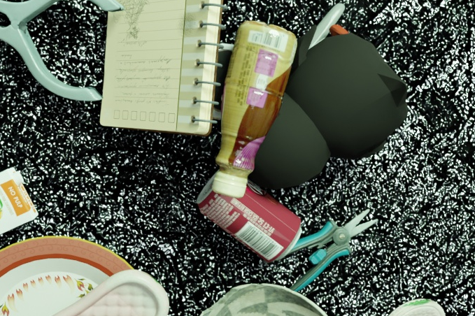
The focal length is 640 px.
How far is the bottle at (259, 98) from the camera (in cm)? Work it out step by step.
Edge pixels: (272, 25), (227, 196)
Physical size ≈ 17.2 cm
Size in pixels = sqrt((272 - 227)^2 + (196 - 25)^2) = 177 px
Depth = focal length * physical size / size in pixels = 640 * 17.2 / 177 = 62.2 cm
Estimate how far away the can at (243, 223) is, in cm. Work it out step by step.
Edge pixels: (206, 183), (293, 246)
Physical size ≈ 12.2 cm
Size in pixels = sqrt((293 - 206)^2 + (246 - 183)^2) = 107 px
Depth = focal length * physical size / size in pixels = 640 * 12.2 / 107 = 73.0 cm
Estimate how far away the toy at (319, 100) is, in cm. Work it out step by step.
Edge pixels: (349, 33), (293, 187)
Physical size ≈ 17.6 cm
Size in pixels = sqrt((349 - 293)^2 + (187 - 33)^2) = 164 px
Depth = focal length * physical size / size in pixels = 640 * 17.6 / 164 = 68.7 cm
